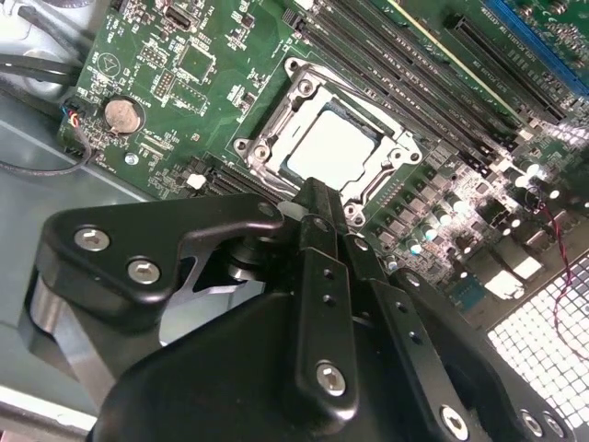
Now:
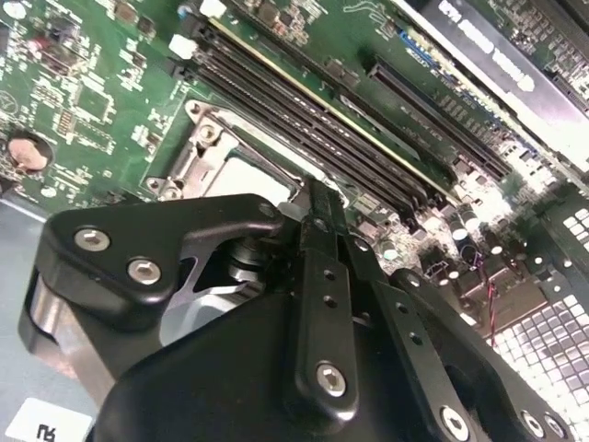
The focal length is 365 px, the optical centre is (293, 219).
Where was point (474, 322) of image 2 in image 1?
[538, 267]
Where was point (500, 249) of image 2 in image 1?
[557, 193]
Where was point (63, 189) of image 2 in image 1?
[147, 156]
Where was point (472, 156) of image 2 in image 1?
[535, 100]
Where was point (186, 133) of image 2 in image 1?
[281, 92]
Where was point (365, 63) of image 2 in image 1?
[447, 22]
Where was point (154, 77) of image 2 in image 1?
[258, 37]
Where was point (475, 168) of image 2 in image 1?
[532, 118]
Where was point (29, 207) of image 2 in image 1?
[109, 177]
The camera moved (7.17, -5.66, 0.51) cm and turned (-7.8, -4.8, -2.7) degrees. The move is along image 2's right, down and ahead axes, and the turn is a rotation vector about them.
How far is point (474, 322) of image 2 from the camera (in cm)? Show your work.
Same point in image 1: (538, 267)
Lens distortion: small
Corrected for the turn = (538, 267) rotated by (7.8, 4.8, 2.7) degrees = (580, 231)
Shift in x = 580 - 474 = 106 px
Pixels from centre = 580 - 293 = 287 px
Depth = (focal length × move right - pixels from centre × move ahead) / shift = (365 × 7.17 - 287 × 0.51) / 106 = (2617.05 - 146.37) / 106 = 2470.68 / 106 = 23.3 cm
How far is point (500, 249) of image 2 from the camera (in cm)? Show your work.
Same point in image 1: (557, 193)
Lens distortion: small
Corrected for the turn = (557, 193) rotated by (7.8, 4.8, 2.7) degrees = (614, 153)
Shift in x = 614 - 500 = 114 px
Pixels from centre = 614 - 293 = 321 px
Depth = (focal length × move right - pixels from centre × move ahead) / shift = (365 × 7.17 - 321 × 0.51) / 114 = (2617.05 - 163.71) / 114 = 2453.34 / 114 = 21.5 cm
